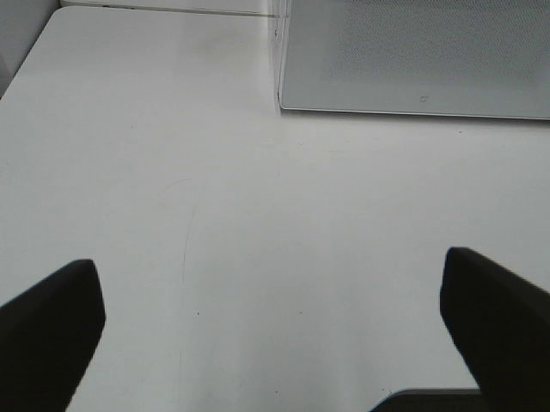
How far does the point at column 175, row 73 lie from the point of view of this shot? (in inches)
23.0 inches.
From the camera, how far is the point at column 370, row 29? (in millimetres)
449 millimetres.
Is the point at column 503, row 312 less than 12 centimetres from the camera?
Yes.
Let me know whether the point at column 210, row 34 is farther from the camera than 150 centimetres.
No.
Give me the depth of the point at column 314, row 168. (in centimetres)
48.9 centimetres.
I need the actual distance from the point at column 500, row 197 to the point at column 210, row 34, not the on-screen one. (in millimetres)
458 millimetres.
